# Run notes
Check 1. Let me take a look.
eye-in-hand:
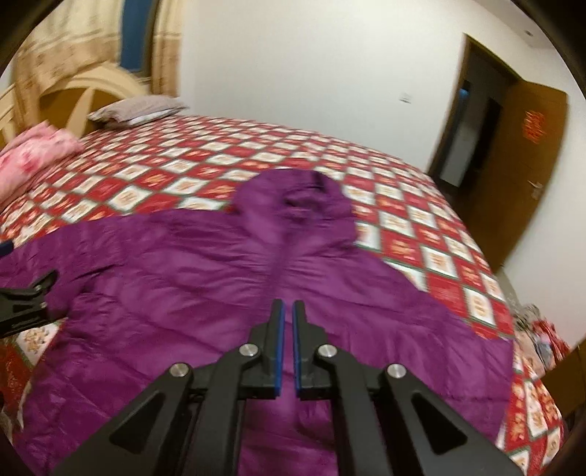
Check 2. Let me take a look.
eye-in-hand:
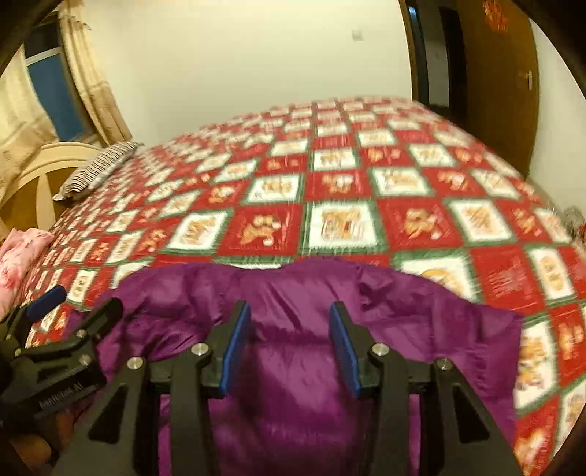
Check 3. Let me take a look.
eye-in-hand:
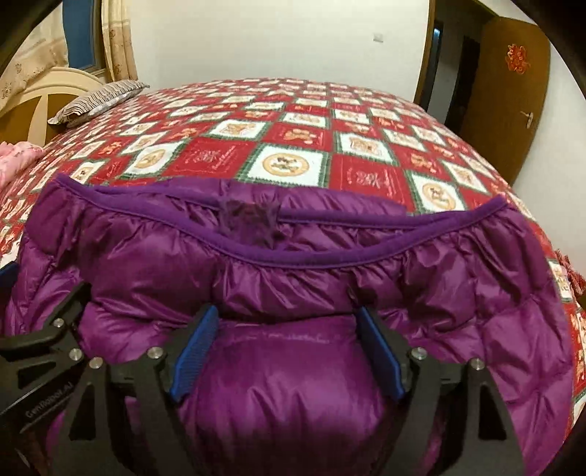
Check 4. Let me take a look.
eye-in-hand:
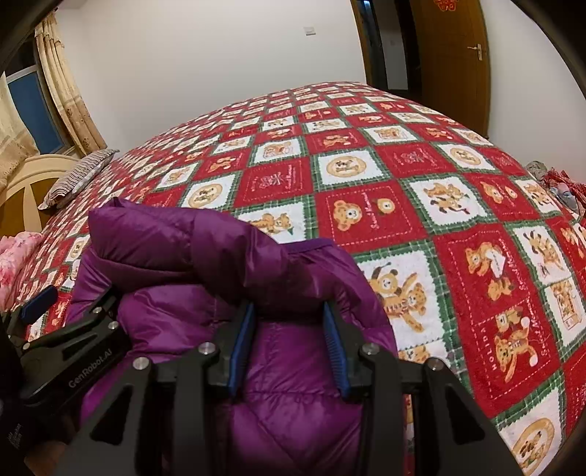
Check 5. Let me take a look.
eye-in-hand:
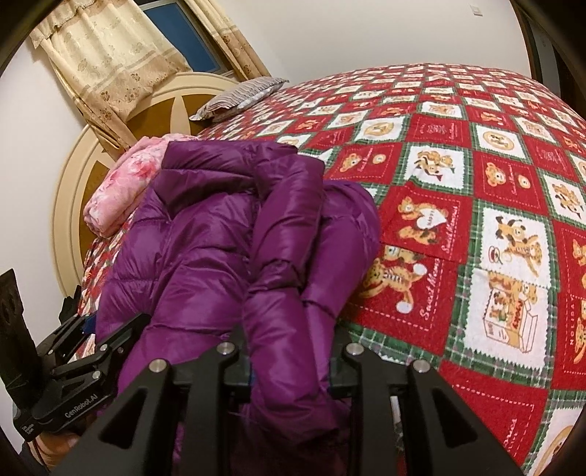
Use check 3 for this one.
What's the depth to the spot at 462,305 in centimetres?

8.9cm.

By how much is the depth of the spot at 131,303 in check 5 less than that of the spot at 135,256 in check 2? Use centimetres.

15.5cm.

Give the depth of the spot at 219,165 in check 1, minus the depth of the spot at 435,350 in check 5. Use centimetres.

45.6cm.

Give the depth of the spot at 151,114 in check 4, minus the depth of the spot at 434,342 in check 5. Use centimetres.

139.2cm.

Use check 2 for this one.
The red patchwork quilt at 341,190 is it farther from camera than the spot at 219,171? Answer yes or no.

No.

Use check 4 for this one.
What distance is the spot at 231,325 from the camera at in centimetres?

8.8cm.

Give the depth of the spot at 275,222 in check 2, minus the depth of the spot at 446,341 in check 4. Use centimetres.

17.1cm.

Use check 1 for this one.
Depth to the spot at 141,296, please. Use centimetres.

21.3cm.

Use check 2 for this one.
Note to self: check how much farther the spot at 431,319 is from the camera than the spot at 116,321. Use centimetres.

2.5cm.

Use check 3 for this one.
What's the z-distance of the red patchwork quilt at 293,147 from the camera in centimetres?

27.1cm.

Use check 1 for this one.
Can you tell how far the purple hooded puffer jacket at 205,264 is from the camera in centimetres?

26.9cm.

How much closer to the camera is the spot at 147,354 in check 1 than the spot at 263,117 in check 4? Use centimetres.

38.3cm.

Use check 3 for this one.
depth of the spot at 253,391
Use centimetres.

6.9cm.

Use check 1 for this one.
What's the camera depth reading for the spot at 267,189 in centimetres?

39.7cm.

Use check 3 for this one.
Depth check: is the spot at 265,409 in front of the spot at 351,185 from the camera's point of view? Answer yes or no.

Yes.

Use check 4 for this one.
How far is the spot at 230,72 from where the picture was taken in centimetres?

140.7cm.

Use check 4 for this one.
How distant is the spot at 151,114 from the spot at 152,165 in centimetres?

163.4cm.

